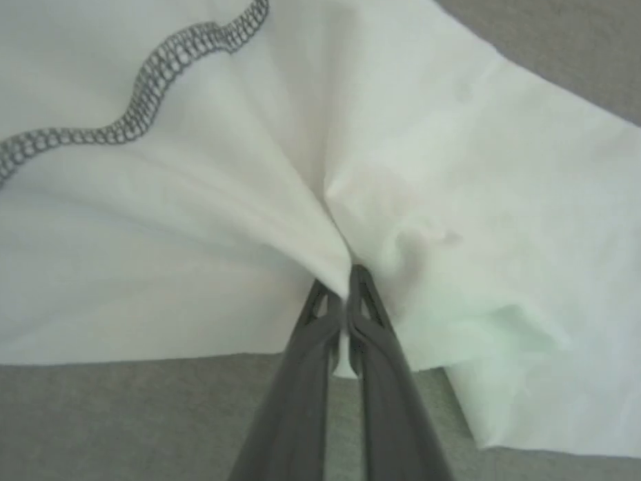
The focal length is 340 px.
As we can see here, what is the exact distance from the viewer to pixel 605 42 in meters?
0.12

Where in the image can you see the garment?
(164, 222)

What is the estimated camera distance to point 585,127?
12.7 centimetres

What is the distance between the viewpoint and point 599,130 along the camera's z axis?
12.8cm

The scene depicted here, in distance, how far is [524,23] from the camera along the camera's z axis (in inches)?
4.59
